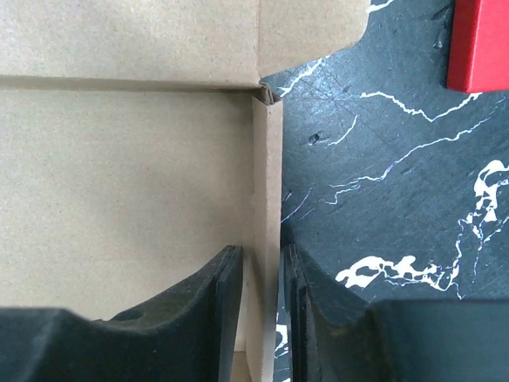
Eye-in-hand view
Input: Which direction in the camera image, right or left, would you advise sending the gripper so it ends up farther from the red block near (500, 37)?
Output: left
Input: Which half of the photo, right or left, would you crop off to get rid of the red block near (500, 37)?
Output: right
